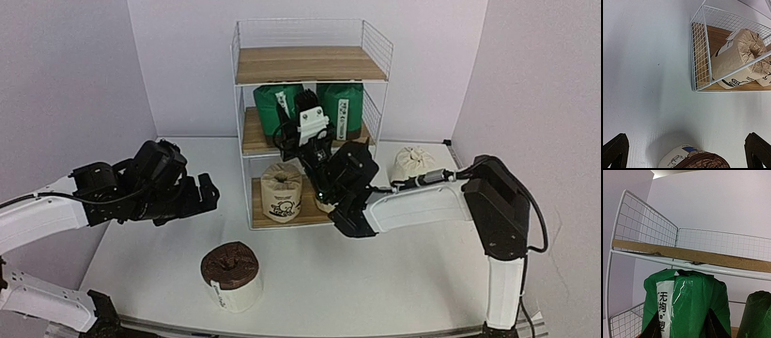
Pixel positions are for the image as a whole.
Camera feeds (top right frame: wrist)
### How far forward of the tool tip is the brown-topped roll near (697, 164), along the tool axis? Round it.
3 cm

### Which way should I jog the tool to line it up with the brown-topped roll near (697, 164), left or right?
right

